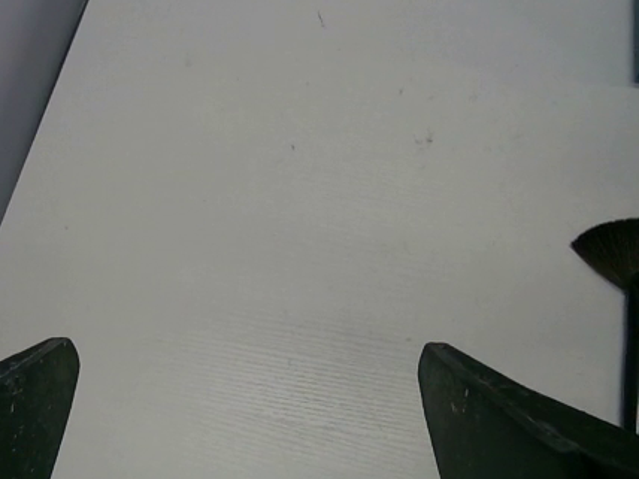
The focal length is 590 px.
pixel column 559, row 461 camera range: 8.0 cm
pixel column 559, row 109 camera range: 42.8 cm
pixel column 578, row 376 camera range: 35.5 cm
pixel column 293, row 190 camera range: 40.6 cm
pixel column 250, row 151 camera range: 41.9 cm
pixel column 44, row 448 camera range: 12.2 cm
